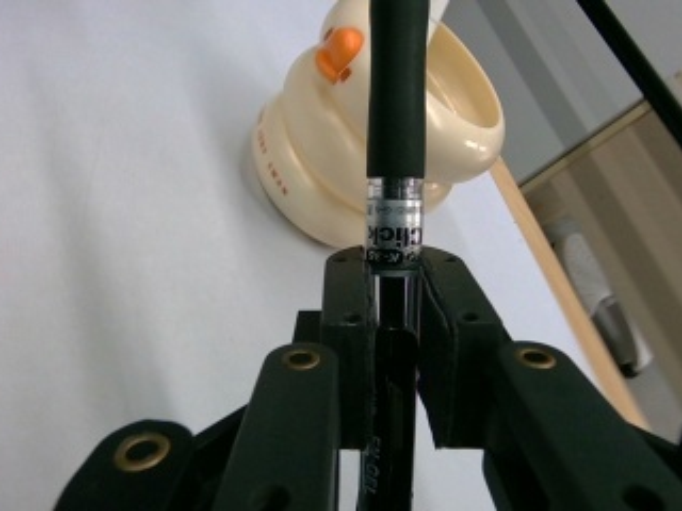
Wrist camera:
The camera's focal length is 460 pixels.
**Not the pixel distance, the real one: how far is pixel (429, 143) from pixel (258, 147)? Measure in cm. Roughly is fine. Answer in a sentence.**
In the real scene, pixel (429, 143) and pixel (258, 147) are separated by 9cm, point to point.

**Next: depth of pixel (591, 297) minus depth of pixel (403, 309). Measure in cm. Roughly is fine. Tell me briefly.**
Along the optical axis, pixel (591, 297) lies beyond pixel (403, 309) by 170cm.

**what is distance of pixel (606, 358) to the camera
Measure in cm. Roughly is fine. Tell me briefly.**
The camera is separated from pixel (606, 358) by 42cm.

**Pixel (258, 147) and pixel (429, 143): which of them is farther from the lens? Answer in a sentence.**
Measured from the camera, the farther of pixel (258, 147) and pixel (429, 143) is pixel (258, 147).

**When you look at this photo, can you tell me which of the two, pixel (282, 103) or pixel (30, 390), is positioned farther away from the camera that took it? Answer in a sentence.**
Between pixel (282, 103) and pixel (30, 390), the more distant from the lens is pixel (282, 103).

